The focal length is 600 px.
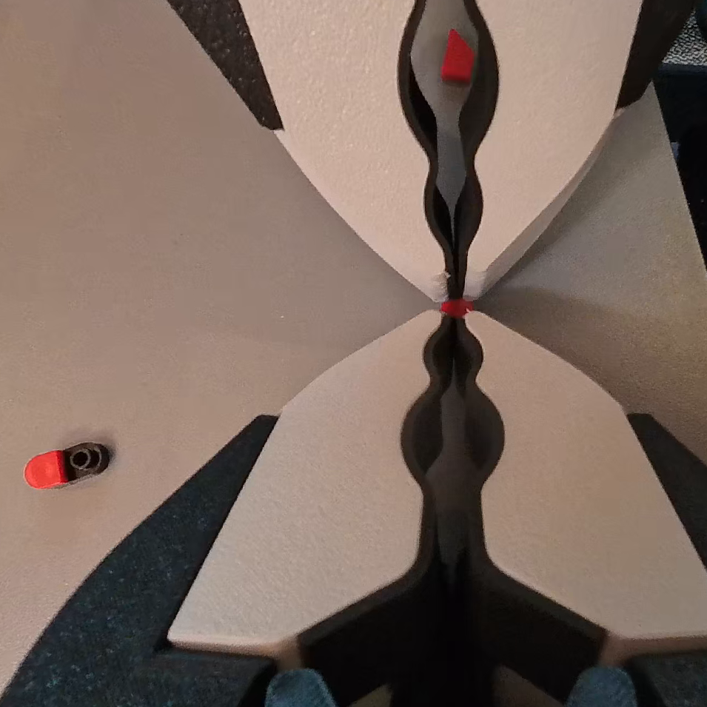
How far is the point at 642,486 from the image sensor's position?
7.6 centimetres

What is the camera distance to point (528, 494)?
3.07 inches

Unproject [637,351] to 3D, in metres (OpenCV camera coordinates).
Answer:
(0.072, 0.000, 0.141)

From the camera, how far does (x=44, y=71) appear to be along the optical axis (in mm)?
183

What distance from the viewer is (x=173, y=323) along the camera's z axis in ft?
0.526

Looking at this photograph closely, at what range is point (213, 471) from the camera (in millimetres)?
90

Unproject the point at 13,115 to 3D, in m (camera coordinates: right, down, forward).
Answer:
(-0.089, -0.064, 0.180)

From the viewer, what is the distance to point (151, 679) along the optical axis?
65mm

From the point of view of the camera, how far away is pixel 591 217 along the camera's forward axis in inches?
5.93

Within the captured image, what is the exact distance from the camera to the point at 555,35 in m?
0.088

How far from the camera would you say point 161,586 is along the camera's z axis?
7.4 cm

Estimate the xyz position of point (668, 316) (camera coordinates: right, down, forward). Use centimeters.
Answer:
(8.1, -0.9, 14.2)
